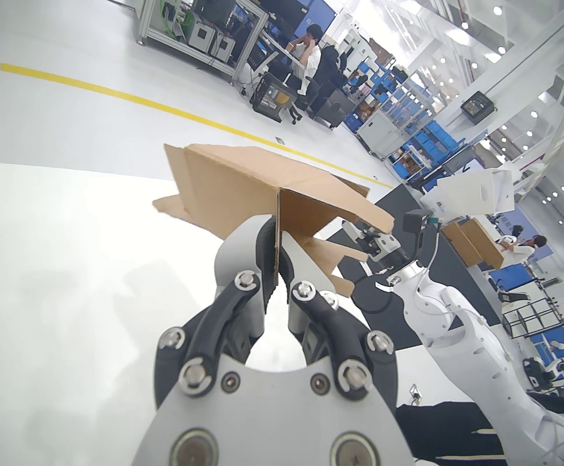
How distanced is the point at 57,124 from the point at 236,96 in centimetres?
209.1

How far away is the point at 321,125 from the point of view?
4.32 m

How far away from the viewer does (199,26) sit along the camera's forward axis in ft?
6.95

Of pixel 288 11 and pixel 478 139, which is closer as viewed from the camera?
pixel 288 11

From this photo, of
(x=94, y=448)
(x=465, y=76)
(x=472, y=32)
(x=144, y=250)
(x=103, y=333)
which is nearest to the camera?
(x=94, y=448)

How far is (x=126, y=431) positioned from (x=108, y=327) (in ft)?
0.47

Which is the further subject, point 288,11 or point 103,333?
point 288,11

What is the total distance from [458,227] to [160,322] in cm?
117.7

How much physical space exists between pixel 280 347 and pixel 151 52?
3048 millimetres

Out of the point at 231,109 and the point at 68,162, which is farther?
the point at 231,109

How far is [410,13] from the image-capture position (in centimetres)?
544.8

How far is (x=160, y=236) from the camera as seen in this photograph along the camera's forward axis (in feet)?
1.41

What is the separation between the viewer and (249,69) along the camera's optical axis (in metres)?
2.95

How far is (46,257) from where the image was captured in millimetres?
304

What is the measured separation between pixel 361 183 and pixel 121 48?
11.991 feet

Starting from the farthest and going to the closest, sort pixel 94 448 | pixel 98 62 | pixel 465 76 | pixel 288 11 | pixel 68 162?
pixel 465 76 > pixel 288 11 > pixel 98 62 > pixel 68 162 > pixel 94 448

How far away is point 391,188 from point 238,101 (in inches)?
158.96

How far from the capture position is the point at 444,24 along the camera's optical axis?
5.21 m

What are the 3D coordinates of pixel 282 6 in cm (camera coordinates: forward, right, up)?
(230.4, 8.7, 270.9)

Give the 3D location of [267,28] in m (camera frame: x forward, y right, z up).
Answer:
(2.492, -0.096, 2.592)

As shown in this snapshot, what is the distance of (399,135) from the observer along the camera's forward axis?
17.995 feet

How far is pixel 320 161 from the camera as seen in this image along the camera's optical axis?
3122 mm

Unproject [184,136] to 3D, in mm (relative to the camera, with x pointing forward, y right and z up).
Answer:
(1687, -734, 809)
